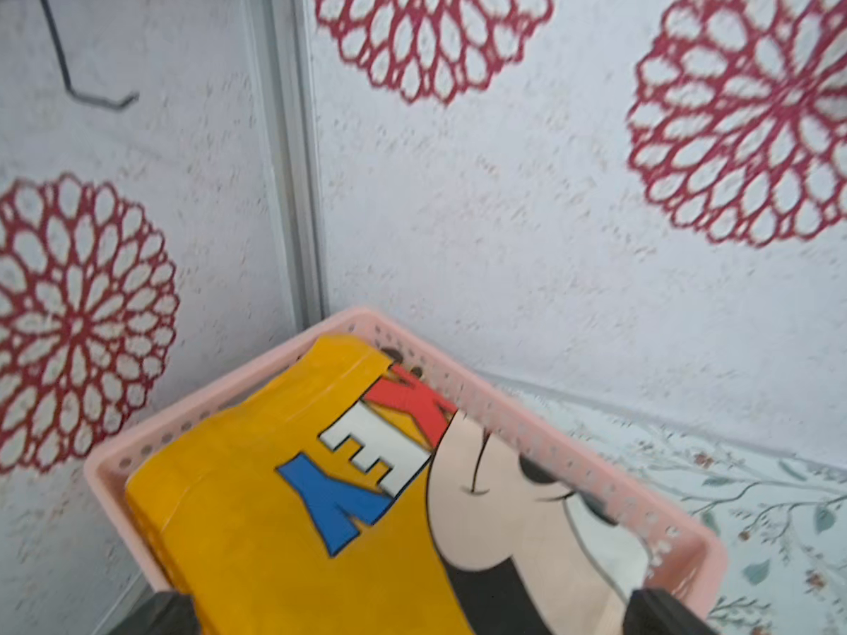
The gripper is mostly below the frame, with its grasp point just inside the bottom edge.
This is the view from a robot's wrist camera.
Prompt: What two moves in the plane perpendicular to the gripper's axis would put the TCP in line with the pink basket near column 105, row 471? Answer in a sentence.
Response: It's 21.1 centimeters left and 12.5 centimeters down in the gripper's frame.

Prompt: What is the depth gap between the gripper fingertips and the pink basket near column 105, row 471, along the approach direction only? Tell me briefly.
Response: Around 18.6 centimeters to go.

